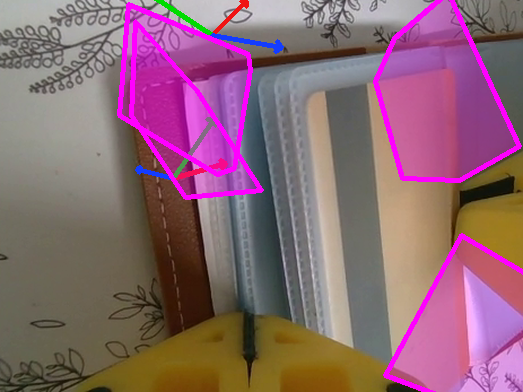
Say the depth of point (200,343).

Somewhere near 78 millimetres.

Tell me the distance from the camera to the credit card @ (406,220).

About 103 millimetres from the camera.

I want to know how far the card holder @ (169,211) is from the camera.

Around 86 millimetres.

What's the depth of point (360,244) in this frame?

The camera is 94 millimetres from point (360,244).

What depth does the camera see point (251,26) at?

Maybe 95 millimetres.

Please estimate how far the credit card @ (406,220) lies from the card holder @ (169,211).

Close to 54 millimetres.

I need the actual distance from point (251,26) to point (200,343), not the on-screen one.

That's roughly 66 millimetres.

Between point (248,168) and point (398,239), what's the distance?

Roughly 39 millimetres.

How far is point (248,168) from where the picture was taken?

Somewhere near 88 millimetres.

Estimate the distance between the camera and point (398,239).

Maybe 102 millimetres.

